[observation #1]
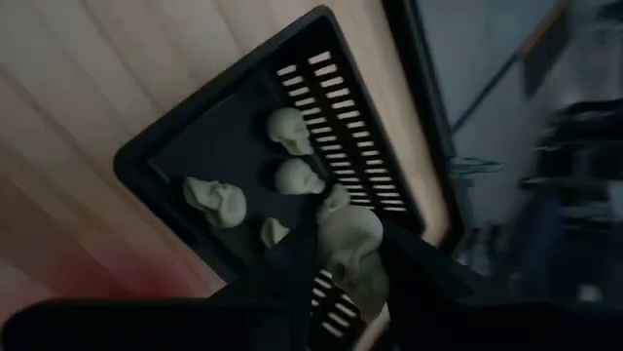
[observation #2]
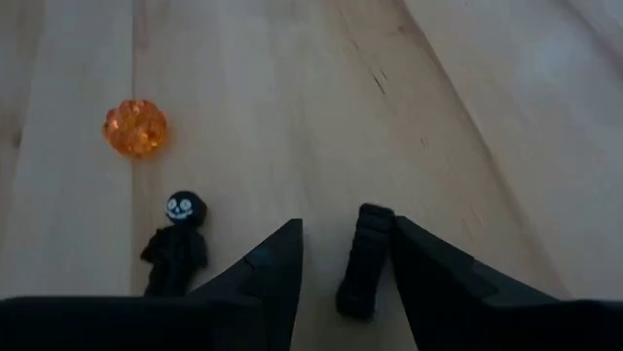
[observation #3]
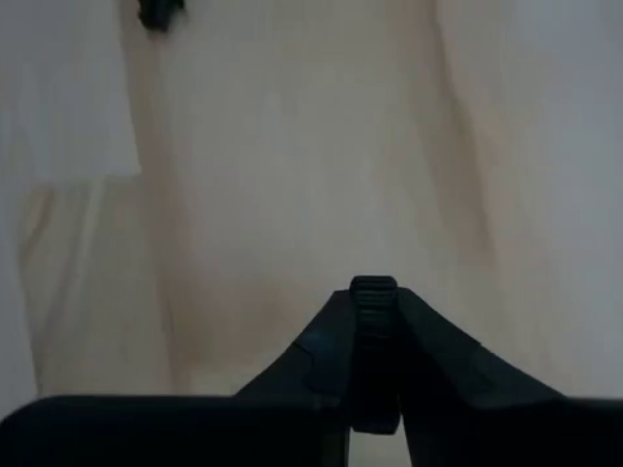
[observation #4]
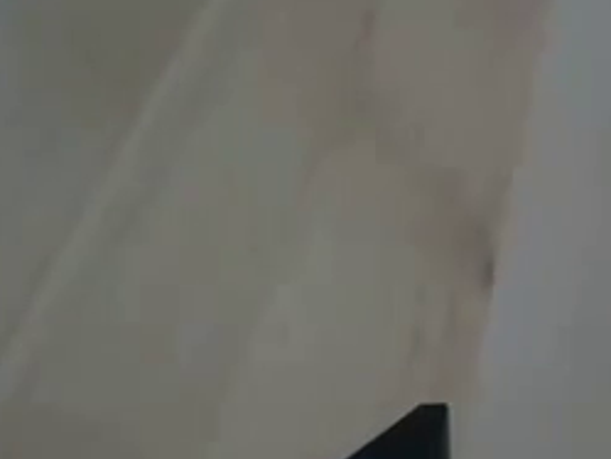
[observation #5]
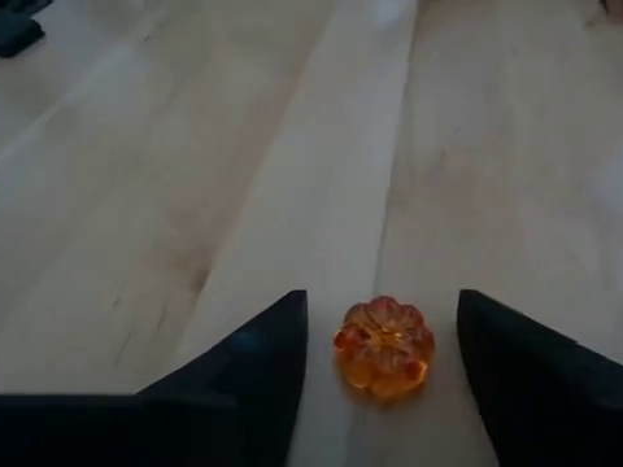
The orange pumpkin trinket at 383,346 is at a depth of 9.2 centimeters.
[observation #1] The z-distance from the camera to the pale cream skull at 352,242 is 9.7 centimeters.
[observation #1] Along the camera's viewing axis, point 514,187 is 282.9 centimeters out.
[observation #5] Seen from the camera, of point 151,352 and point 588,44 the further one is point 588,44.
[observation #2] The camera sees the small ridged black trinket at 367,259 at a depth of 9.9 centimeters.
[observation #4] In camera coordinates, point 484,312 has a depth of 16.4 centimeters.
